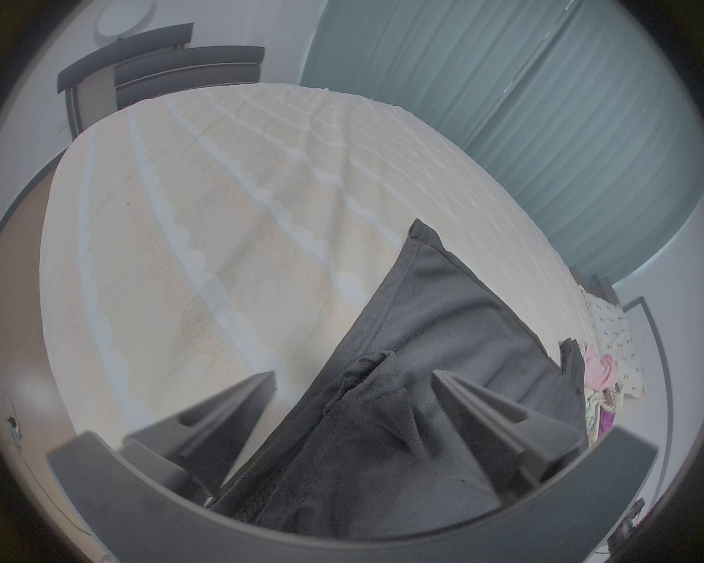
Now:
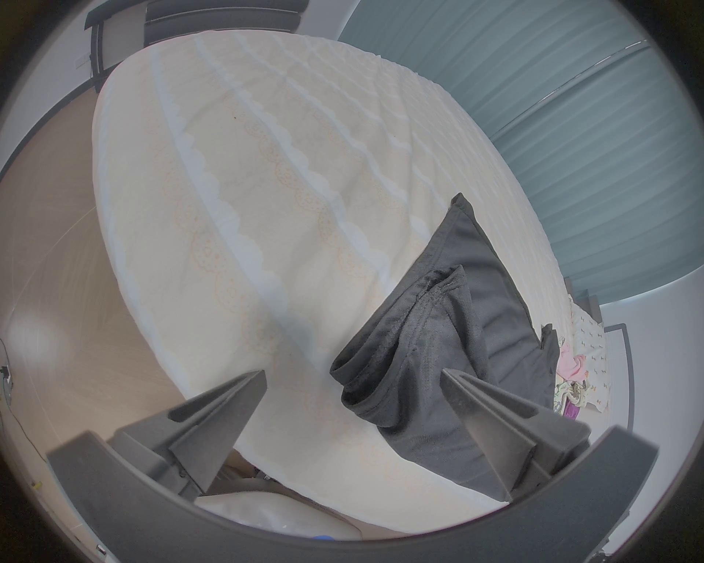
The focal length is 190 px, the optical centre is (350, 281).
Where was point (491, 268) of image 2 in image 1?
[480, 306]
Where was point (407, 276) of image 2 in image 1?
[324, 373]
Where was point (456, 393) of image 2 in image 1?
on the gripper
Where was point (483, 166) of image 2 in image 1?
[454, 177]
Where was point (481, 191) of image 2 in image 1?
[453, 207]
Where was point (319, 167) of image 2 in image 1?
[200, 242]
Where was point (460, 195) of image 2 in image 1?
[417, 221]
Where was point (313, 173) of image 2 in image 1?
[190, 253]
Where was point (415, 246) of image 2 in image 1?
[340, 321]
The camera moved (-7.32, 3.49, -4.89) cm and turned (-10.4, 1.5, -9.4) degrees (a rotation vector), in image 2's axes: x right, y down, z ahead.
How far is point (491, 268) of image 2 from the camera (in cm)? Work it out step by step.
Same point in image 1: (480, 306)
Lens distortion: too large to triangulate
Depth by eye: about 24.0 cm
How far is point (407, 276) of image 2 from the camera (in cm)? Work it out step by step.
Same point in image 1: (324, 373)
Lens distortion: small
With the camera's turn undone = (324, 373) rotated by (10.4, -1.5, 9.4) degrees = (310, 329)
Disparity in x = 310 - 407 = -97 px
Pixels from centre = 310 - 350 = -40 px
Depth = (focal length * move right - pixels from centre * move ahead) / disparity = (190 * (-7.32) - (-40) * (-4.89)) / (-97) = (-1390.8 - 195.6) / (-97) = -1586.4 / (-97) = 16.4 cm
